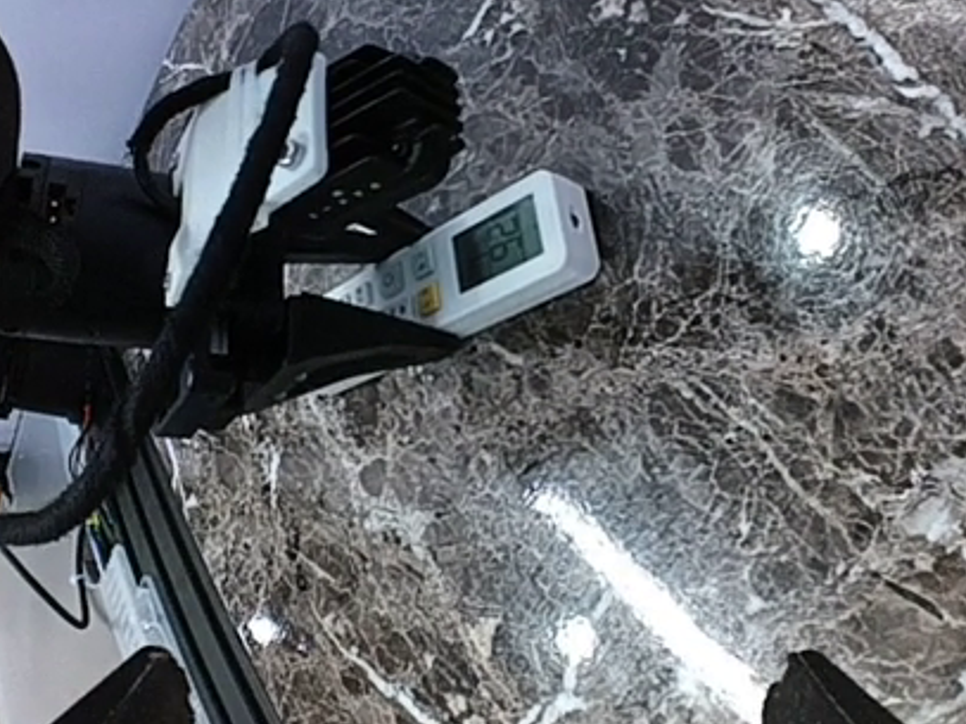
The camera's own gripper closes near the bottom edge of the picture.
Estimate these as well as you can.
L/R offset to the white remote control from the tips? Right: 1.2 cm.
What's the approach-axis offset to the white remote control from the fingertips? 17.6 cm.
